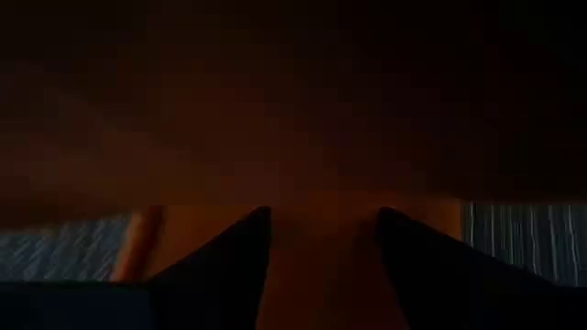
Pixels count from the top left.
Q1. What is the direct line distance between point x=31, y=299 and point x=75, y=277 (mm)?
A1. 105 mm

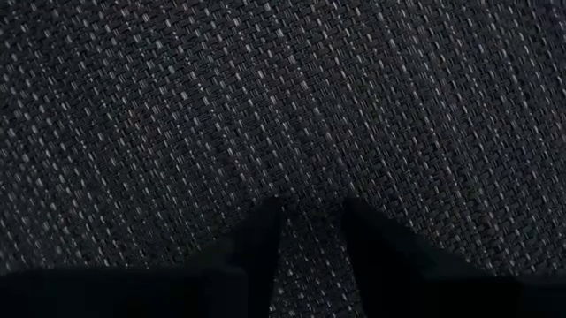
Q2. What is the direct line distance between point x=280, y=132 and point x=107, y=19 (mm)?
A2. 78 mm

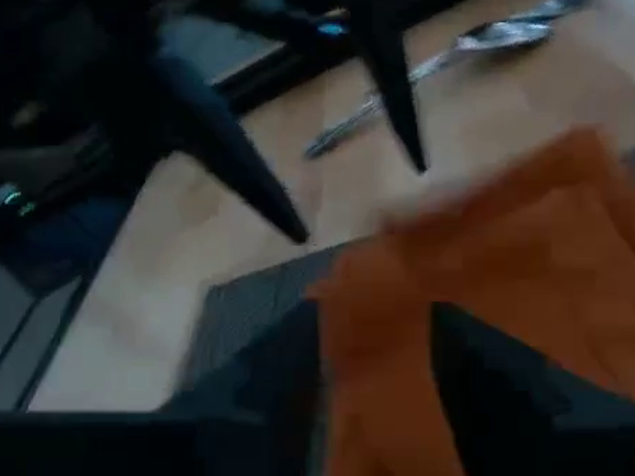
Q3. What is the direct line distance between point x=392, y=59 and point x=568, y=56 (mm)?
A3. 193 mm

